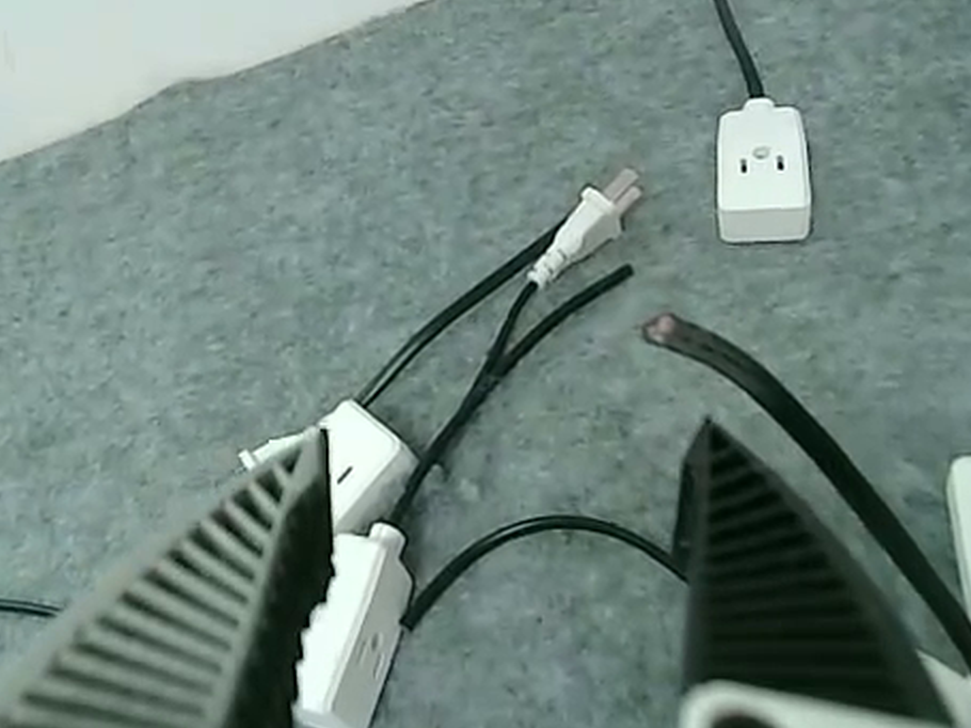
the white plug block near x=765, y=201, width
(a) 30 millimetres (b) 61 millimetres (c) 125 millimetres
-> (a) 30 millimetres
